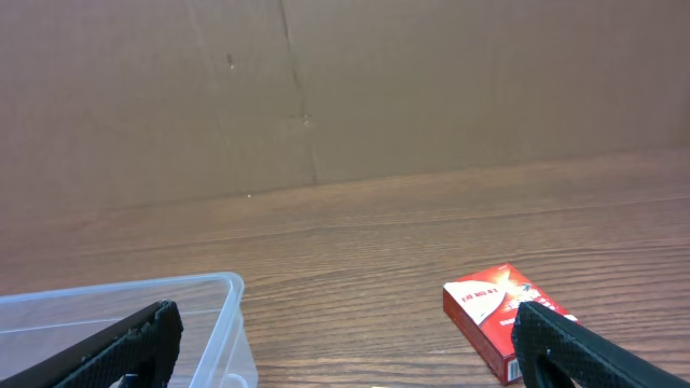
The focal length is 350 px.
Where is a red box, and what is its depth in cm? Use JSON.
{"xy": [485, 295], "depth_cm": 30.5}
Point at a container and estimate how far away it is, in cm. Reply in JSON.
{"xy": [49, 319], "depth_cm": 28.9}
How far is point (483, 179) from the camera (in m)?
0.572
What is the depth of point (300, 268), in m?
0.431
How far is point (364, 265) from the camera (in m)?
0.417
